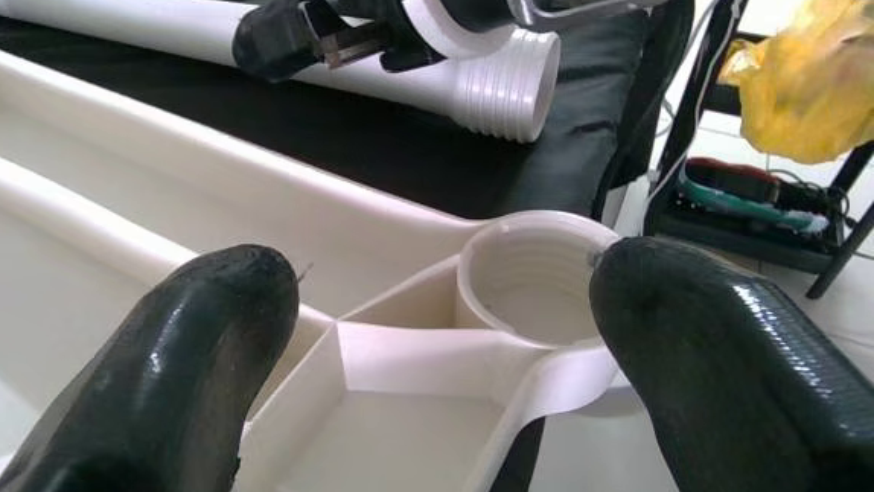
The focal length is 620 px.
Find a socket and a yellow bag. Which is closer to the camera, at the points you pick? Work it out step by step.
Socket: pixel (539, 290), depth ≈ 21.6 cm
Yellow bag: pixel (813, 69), depth ≈ 76.8 cm
Comparison: 21.6 < 76.8
Closer to the camera: socket
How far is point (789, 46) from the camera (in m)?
0.79
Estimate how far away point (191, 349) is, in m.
0.07
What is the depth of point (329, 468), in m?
0.19
